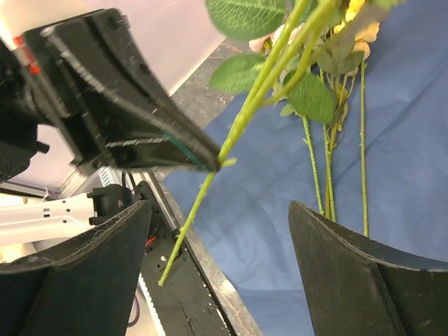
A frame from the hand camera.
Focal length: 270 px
Query: I need to line up with the stem at pixel <305, 120>. How far sideways? Reply in plain English.
Result: For the stem at pixel <305, 120>: 5.7 inches right.
Query: Advance the TCP 30 inches along its approach direction: would it remain short of the stem at pixel <305, 120>? Reply YES or NO.
Result: NO
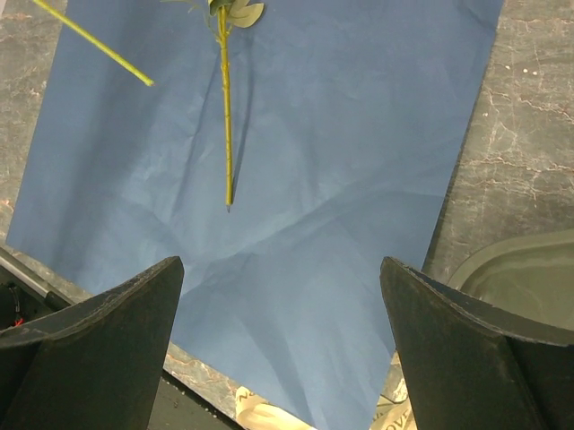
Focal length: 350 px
Query: I need to line up with the stem at pixel <221, 12>. How far sideways? Reply in plain English.
Result: For the stem at pixel <221, 12>: 2.3 inches left.
Query: Advance the TCP 5 inches along its approach direction: would it remain short of the stem at pixel <221, 12>? Reply YES or NO.
Result: YES
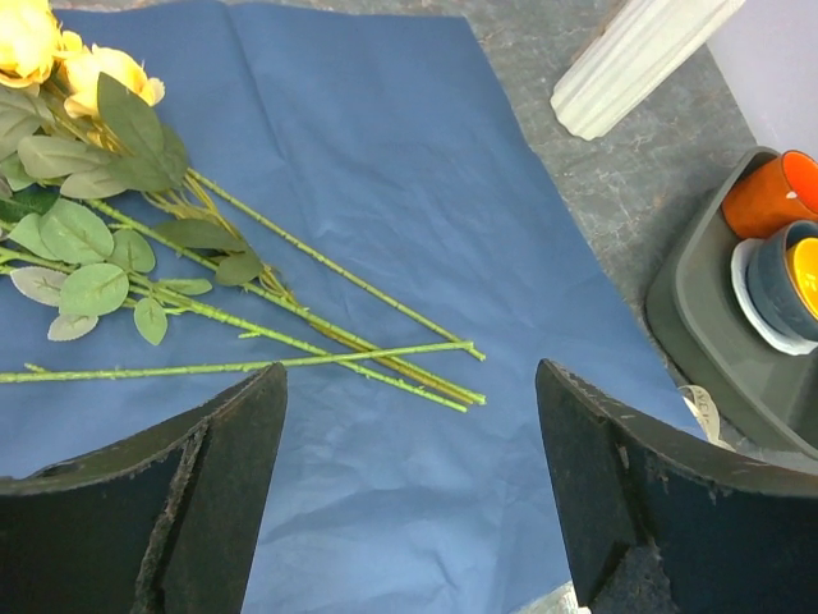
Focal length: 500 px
Query: I need to line up with the stem at pixel <194, 175>. How far sideways? Reply in plain English.
Result: For the stem at pixel <194, 175>: 6.6 inches left.
Query: Advance the TCP 13 inches along its approach direction: would it remain short of the stem at pixel <194, 175>? Reply YES or NO.
Result: NO
